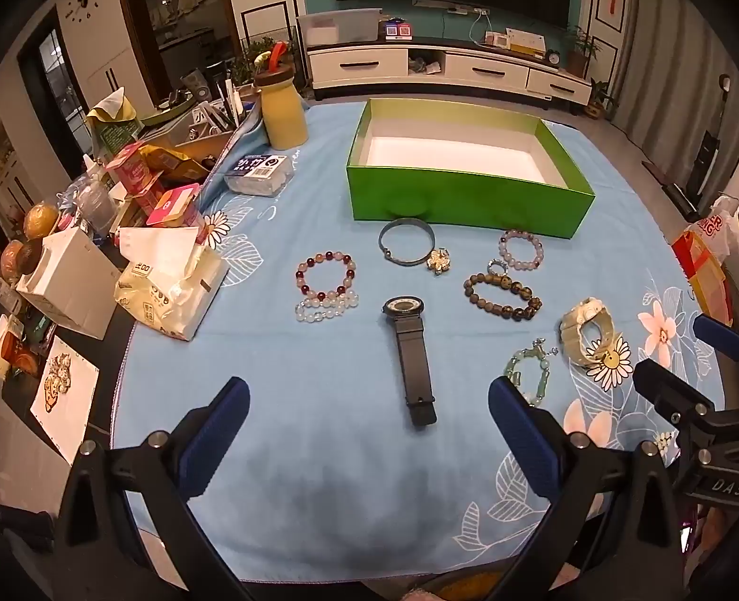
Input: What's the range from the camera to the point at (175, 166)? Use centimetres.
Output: 33.8 centimetres.
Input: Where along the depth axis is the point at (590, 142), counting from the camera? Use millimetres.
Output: 444 millimetres.
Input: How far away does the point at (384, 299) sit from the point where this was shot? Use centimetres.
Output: 26.6 centimetres.
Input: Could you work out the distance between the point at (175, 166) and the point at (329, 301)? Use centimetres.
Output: 34.1 centimetres.
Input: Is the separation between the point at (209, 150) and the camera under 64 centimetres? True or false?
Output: True.
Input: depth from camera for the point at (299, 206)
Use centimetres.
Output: 33.9 centimetres.
